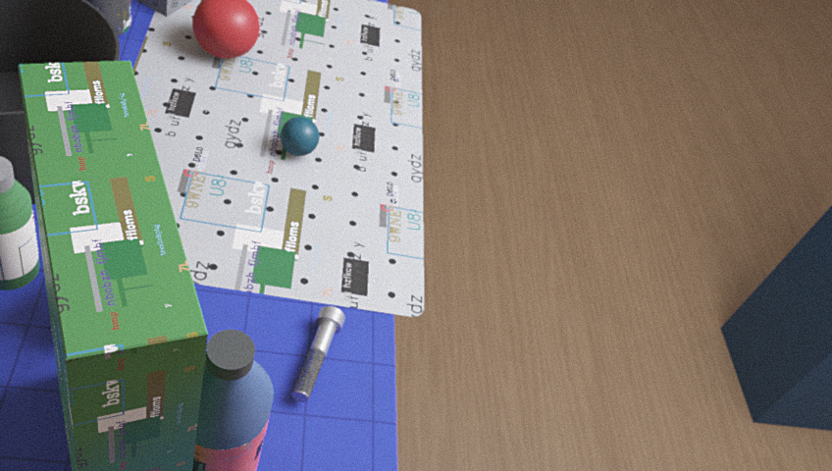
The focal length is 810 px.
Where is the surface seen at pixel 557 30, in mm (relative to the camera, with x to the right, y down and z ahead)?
(507, -732, 2901)

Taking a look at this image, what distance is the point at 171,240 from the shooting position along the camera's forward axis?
0.38m

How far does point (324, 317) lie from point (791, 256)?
1489 millimetres

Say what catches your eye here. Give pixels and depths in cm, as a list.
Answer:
- box [113,271]: 36.0 cm
- bottle [232,405]: 51.9 cm

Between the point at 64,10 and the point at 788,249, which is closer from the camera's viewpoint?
the point at 64,10

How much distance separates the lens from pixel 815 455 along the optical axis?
1.91m

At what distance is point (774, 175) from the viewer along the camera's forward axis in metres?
2.64

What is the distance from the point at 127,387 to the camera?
0.36 metres

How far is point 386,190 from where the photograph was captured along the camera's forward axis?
89.2 cm

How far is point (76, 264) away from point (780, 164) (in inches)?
106.93

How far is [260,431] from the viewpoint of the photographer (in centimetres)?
55.0

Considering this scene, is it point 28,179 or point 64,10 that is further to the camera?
point 64,10

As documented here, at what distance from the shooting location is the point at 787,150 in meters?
2.76

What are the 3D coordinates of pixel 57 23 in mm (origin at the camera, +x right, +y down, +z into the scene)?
(-364, -216, 823)

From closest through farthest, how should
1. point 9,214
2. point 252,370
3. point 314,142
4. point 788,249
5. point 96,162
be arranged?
1. point 96,162
2. point 252,370
3. point 9,214
4. point 314,142
5. point 788,249

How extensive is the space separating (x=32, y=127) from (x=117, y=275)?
0.10 metres

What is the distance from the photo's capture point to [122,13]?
36.40 inches

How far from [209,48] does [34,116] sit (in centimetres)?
55.6
